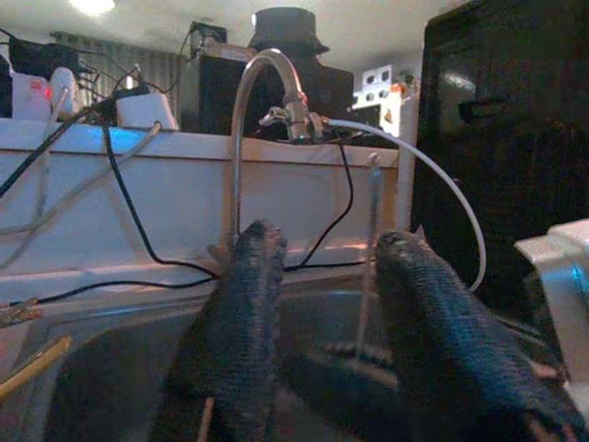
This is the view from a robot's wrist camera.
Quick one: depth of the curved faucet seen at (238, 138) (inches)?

approximately 20.9 inches

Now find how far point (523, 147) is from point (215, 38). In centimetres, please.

approximately 61.7 centimetres

